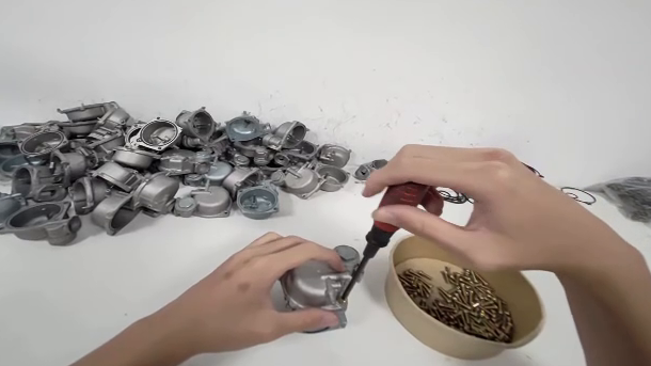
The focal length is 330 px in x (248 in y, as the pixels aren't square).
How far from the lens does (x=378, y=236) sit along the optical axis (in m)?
0.26

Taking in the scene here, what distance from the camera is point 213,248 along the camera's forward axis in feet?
1.35

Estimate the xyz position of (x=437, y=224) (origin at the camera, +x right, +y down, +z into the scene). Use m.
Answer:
(0.064, 0.028, 0.211)

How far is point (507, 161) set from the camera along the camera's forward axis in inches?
7.67

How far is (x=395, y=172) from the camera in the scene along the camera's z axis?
20.4cm

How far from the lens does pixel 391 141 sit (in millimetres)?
608

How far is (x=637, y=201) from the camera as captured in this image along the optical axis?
66.7 cm

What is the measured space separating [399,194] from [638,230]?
63.2 centimetres

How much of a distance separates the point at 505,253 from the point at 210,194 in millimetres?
359

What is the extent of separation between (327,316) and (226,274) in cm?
9.4

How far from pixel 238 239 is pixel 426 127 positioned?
0.39 meters

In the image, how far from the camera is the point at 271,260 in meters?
0.30

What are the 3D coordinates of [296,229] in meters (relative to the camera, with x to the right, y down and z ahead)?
(-0.041, 0.077, 0.486)

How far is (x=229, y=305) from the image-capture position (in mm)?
281

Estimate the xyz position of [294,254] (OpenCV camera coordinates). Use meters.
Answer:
(-0.027, 0.074, 0.303)

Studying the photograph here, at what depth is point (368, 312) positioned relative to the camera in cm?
40.2
